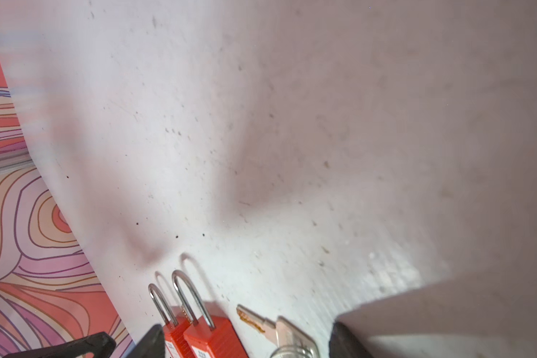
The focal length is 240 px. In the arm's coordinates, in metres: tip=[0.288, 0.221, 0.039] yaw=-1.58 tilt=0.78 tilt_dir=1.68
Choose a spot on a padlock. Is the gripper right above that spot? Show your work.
Padlock: at (210, 335)
Spot straight below the gripper: (281, 293)
Error right in the picture ≈ -0.036 m
Error up in the picture ≈ -0.055 m
Picture right, in the arm's axes = (cos(yaw), sin(yaw)) = (cos(-1.58), sin(-1.58)) = (-0.009, -1.000)
Picture up, in the arm's axes = (-sin(yaw), cos(yaw)) = (1.000, -0.009)
Move = error right × picture right + error up × picture up = -0.036 × (-0.009, -1.000) + (-0.055) × (1.000, -0.009) = (-0.055, 0.036) m
New position = tip + move = (0.288, 0.221) + (-0.055, 0.036) = (0.233, 0.257) m
Length of the move = √((-0.055)² + 0.036²) = 0.066 m
Lined up (within 0.02 m)? 0.066 ≥ 0.02, so no
